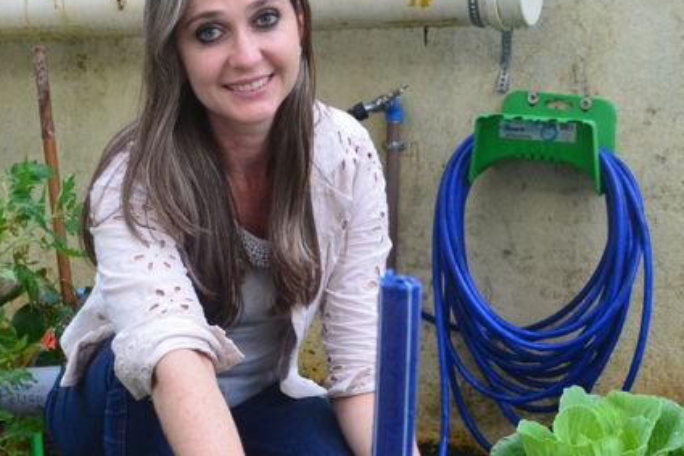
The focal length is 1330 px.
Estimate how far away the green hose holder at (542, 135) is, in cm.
318.6
